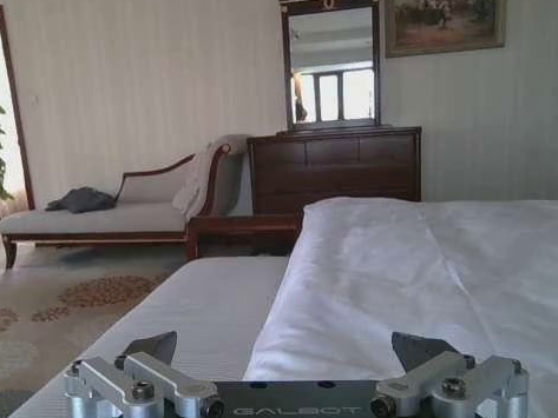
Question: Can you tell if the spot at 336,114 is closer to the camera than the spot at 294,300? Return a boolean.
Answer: False

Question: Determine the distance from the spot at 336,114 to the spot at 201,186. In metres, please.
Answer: Approx. 1.14 metres

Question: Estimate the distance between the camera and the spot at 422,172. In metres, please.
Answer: Approx. 3.42 metres

